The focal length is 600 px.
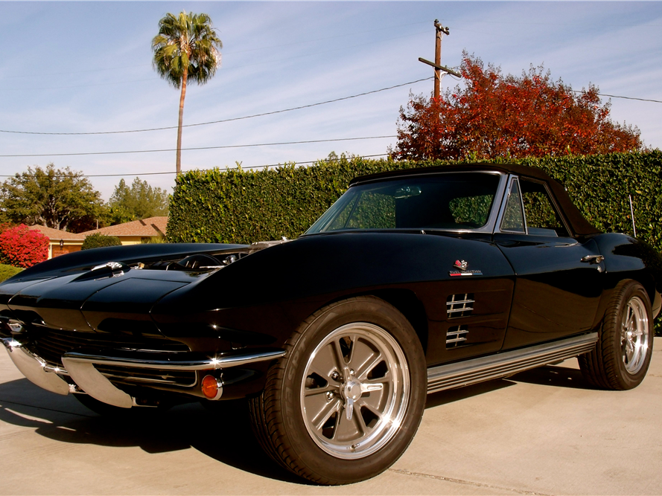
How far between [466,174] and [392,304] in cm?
133

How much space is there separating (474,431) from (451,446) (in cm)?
31

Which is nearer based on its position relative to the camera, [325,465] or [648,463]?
[325,465]

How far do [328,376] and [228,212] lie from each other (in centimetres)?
896

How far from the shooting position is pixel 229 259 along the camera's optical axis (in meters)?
4.02

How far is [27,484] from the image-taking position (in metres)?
2.60

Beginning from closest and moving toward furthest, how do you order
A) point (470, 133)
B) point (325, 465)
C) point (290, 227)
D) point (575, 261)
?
point (325, 465), point (575, 261), point (290, 227), point (470, 133)

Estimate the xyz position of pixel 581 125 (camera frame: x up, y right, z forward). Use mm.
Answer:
(3720, 7598, 18105)

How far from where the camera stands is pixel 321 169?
992cm

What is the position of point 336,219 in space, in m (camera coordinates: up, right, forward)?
(0.19, 0.04, 3.93)

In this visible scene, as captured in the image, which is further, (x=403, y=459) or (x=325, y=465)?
(x=403, y=459)

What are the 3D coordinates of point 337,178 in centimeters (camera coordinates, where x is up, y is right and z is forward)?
(114, 11, 973)

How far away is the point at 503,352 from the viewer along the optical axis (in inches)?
129

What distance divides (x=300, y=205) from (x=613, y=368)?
6.70 metres

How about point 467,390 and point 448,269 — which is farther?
point 467,390

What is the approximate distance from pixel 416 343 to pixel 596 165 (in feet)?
20.9

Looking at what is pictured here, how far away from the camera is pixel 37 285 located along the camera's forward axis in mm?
3006

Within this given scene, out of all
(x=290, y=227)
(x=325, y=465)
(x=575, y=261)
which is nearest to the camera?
(x=325, y=465)

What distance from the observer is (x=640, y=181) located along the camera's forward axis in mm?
7688

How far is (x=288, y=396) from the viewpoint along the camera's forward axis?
2.30m

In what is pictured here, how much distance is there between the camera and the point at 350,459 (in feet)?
8.24

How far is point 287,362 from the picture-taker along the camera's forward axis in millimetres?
2306

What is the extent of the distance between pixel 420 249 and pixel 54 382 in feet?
5.98
